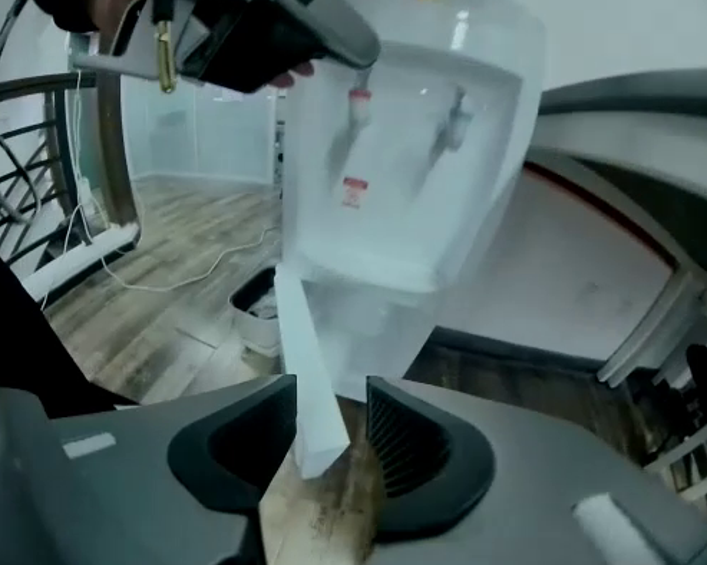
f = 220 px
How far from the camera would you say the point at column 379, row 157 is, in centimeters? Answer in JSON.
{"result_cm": 25}
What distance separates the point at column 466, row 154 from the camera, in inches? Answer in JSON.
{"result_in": 9}
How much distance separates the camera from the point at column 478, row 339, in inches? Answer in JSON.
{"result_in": 28}
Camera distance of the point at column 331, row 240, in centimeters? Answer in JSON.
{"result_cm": 32}
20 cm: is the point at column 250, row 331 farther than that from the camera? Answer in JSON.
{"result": true}
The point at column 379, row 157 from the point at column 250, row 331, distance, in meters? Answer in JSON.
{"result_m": 0.51}
